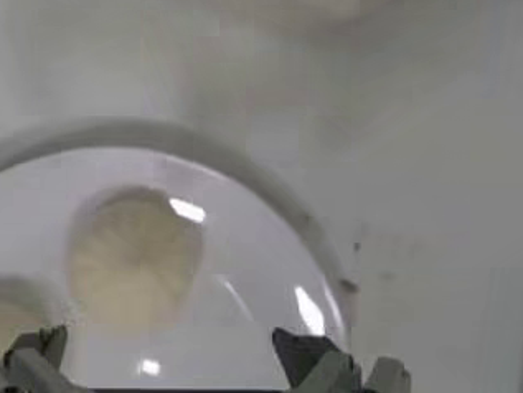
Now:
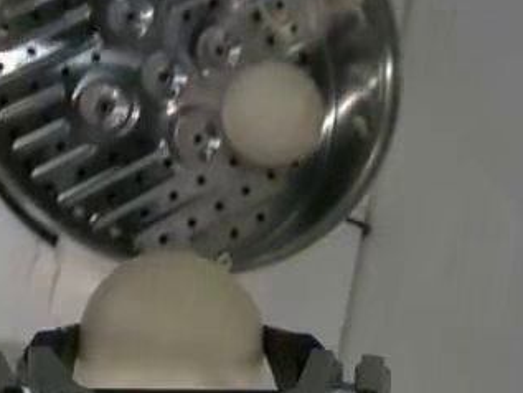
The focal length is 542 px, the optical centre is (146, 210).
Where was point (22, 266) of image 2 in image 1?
[152, 22]
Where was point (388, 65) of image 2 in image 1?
out of view
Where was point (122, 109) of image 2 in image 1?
out of view
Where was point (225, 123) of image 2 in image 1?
out of view
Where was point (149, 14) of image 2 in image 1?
out of view
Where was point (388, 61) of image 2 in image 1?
out of view
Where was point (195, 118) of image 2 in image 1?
out of view
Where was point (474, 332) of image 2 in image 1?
out of view
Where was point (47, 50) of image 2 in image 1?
out of view
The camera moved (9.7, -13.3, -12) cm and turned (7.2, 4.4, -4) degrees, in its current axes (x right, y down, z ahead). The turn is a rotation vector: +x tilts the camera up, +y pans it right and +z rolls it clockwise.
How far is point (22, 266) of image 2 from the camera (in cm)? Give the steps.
Match in image 1: (152, 22)
Lens distortion: small
Corrected for the turn = (152, 22) rotated by (-7.2, -4.4, 4) degrees = (121, 95)
Shift in y = 95 - 266 = -171 px
Pixels from centre = 95 - 210 = -115 px
Depth = (focal length · move down - pixels from centre · move ahead) / shift = (542 · (-13.3) - (-115) · (-12)) / (-171) = (-7208.6 - 1380) / (-171) = -8588.6 / (-171) = 50.2 cm
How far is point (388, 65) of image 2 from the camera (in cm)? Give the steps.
Match in image 1: out of view, so can't triangulate
Depth ≈ 35.4 cm
